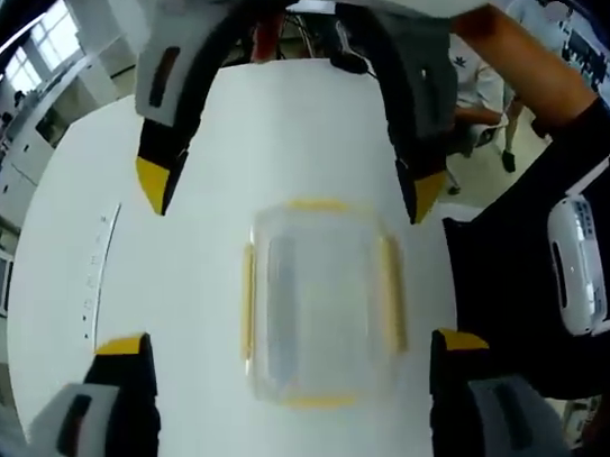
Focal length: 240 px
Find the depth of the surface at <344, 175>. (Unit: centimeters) 36.1 cm
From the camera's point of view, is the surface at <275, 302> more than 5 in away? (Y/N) Y
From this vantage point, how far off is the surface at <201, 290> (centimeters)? 29.5 cm
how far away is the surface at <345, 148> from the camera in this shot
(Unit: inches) 15.1 in
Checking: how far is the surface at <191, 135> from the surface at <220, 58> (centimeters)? 4.4 cm
